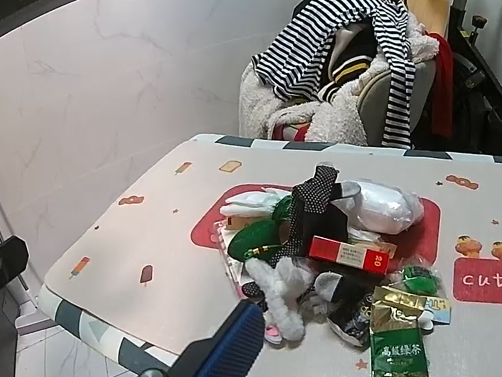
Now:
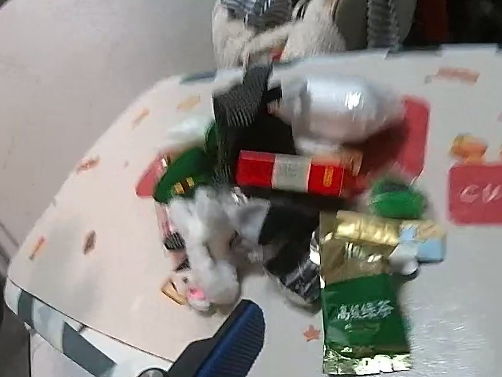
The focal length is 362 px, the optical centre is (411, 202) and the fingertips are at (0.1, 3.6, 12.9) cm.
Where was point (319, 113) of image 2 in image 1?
[367, 211]
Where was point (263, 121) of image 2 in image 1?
[330, 212]
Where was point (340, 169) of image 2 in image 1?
[384, 255]
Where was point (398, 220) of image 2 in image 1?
[423, 295]
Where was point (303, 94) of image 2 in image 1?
[357, 195]
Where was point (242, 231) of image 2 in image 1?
[320, 292]
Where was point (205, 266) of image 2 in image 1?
[283, 313]
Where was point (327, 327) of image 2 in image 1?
[374, 360]
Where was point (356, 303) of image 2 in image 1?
[396, 345]
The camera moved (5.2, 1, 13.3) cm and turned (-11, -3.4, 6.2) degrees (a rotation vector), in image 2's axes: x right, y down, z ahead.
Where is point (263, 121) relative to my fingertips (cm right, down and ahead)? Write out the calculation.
Same point in image 1: (330, 212)
Lens distortion: too large to triangulate
Depth by eye ≈ 27.8 cm
Right of the camera ≈ -12.3 cm
Down from the camera ≈ -6.7 cm
Offset = (right, down, depth) − fingertips = (-12.3, -6.7, 27.8) − (0.1, 3.6, 12.9) = (-12.4, -10.3, 14.9) cm
Between the fingers? no
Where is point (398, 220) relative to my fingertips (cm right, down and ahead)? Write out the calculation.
Same point in image 1: (423, 295)
Lens distortion: small
Corrected for the turn = (423, 295) rotated by (11, 3.4, -6.2) degrees = (450, 221)
Disparity in x = 450 − 398 = 52 px
Pixels from centre = 450 − 411 = 39 px
Depth = (focal length × move right − pixels from centre × move ahead) / disparity = (362 × 5.2 − 39 × 13.3) / 52 = (1882.4 − 518.7) / 52 = 1363.7 / 52 = 26.2 cm
Right of the camera = (x − centre x) × depth / focal length = (398 − 411) × 26.2 / 362 = -0.9 cm
Down from the camera = (y − centre y) × depth / focal length = (220 − 202) × 26.2 / 362 = 1.3 cm
Offset = (right, down, depth) − fingertips = (-0.9, 1.3, 26.2) − (0.1, 3.6, 12.9) = (-1.0, -2.3, 13.3) cm
Between the fingers? no
